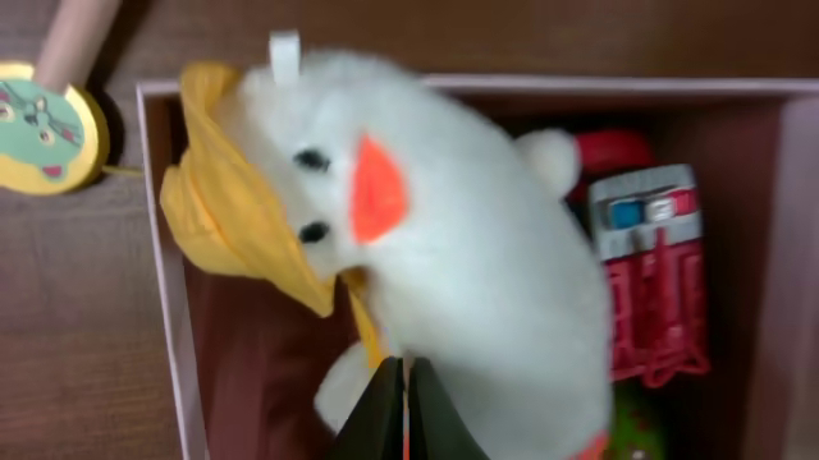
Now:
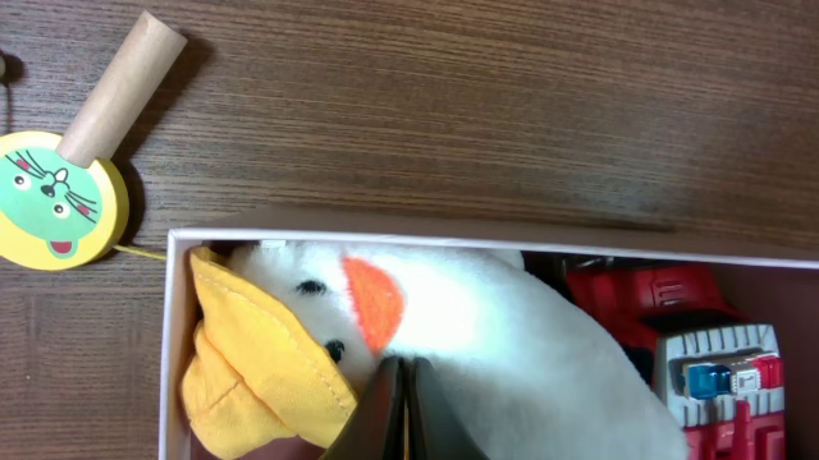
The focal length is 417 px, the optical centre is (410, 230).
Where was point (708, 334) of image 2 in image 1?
[629, 177]
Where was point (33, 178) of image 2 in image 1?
[16, 109]
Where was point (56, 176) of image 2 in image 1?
[37, 106]
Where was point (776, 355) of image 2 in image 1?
[690, 187]
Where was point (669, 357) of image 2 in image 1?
[597, 199]
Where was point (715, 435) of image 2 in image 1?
[641, 263]
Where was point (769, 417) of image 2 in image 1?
[688, 244]
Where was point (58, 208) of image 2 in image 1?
[43, 136]
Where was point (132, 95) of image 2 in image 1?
[94, 19]
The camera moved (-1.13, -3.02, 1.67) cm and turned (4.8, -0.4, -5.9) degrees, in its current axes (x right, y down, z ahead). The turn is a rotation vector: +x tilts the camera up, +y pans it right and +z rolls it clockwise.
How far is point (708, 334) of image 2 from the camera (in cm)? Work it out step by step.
Match in image 1: (629, 177)
Lens distortion: small
Without the rotation = (629, 177) rotated by (-4.8, 0.4, 5.9) degrees = (634, 235)
Parallax in y = 235 - 334 = -99 px
Pixels from centre = 235 - 230 = 5 px
Depth = (focal length · move down - pixels from centre · move ahead) / parallax = (417 · (-3.02) - 5 · 1.67) / (-99) = (-1259.34 - 8.35) / (-99) = -1267.69 / (-99) = 12.8 cm
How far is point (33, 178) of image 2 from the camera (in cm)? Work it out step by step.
Match in image 1: (16, 109)
Lens distortion: small
Without the rotation = (16, 109) rotated by (-4.8, 0.4, 5.9) degrees = (43, 109)
Parallax in y = 109 - 178 = -69 px
Pixels from centre = 109 - 230 = -121 px
Depth = (focal length · move down - pixels from centre · move ahead) / parallax = (417 · (-3.02) - (-121) · 1.67) / (-69) = (-1259.34 - (-202.07)) / (-69) = -1057.27 / (-69) = 15.3 cm
